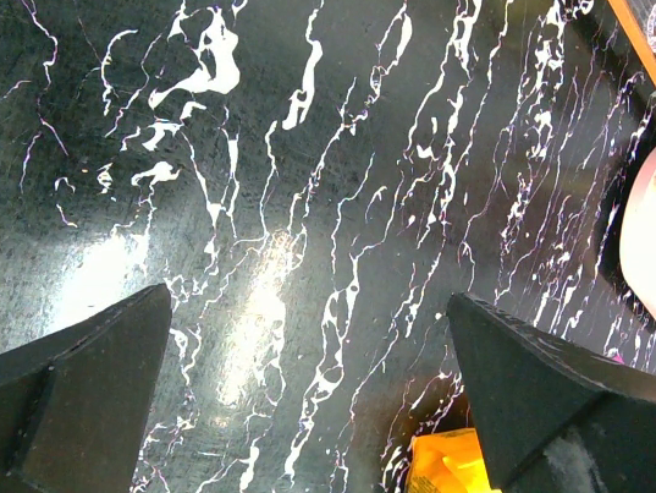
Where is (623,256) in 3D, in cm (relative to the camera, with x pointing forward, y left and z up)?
(53.3, -32.9, -1.1)

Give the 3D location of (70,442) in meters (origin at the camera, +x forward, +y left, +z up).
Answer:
(0.085, 0.046, -0.035)

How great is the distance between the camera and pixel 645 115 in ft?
1.729

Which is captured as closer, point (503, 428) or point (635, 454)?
point (635, 454)

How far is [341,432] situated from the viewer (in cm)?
34.7

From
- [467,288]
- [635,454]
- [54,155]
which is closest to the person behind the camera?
[635,454]

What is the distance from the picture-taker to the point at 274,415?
1.001 ft

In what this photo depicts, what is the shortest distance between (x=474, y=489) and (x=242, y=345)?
8.30 inches

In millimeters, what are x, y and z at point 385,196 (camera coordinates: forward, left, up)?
(320, -38, 34)

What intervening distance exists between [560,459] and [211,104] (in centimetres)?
21.0

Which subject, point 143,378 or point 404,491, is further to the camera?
point 404,491

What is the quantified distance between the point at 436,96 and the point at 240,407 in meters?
0.242

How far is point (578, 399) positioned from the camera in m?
0.082

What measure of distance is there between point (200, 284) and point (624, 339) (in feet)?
1.982

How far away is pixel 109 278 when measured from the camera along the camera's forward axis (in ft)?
0.740

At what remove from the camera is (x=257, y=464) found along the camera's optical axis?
306mm

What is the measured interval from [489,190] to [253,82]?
0.223m

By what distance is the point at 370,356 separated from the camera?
34.7 cm

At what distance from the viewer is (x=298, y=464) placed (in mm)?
329

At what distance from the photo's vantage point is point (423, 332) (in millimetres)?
377

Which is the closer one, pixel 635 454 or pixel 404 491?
pixel 635 454

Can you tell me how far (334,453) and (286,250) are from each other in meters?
0.164

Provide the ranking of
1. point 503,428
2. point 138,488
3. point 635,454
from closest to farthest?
point 635,454
point 503,428
point 138,488
